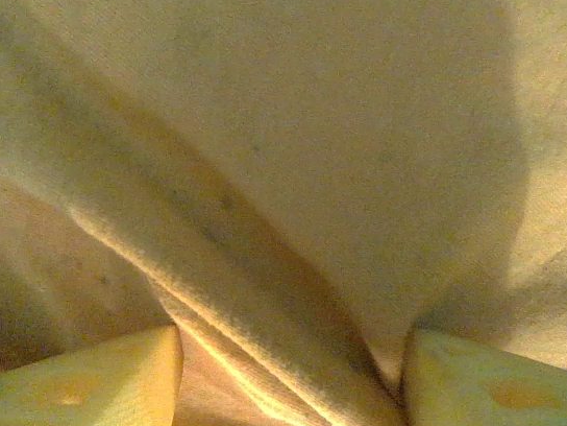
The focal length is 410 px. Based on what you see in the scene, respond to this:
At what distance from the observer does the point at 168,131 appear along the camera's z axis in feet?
0.261

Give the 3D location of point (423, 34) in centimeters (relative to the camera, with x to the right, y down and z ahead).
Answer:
(2.5, -3.1, 7.0)

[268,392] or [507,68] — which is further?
[268,392]

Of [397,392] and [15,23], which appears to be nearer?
[15,23]

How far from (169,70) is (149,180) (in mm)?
22

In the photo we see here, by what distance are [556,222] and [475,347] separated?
0.029 m

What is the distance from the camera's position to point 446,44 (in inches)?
2.75

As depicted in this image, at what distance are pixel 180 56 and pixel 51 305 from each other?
6.6cm

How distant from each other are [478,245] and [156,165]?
6.7 cm

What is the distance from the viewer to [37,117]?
0.079 meters

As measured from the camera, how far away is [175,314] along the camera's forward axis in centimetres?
9.1

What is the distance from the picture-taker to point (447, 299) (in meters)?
0.087

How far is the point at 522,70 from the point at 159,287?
0.274 ft

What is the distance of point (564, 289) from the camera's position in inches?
3.30

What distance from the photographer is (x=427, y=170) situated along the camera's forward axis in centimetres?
7.8

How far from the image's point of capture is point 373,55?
0.072 m

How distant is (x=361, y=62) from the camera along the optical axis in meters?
0.072

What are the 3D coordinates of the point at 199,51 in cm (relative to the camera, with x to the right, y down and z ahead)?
(-1.6, -3.0, 7.4)

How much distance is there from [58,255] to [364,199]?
69 millimetres

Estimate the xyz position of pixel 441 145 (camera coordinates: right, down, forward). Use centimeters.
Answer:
(3.0, -1.3, 7.6)
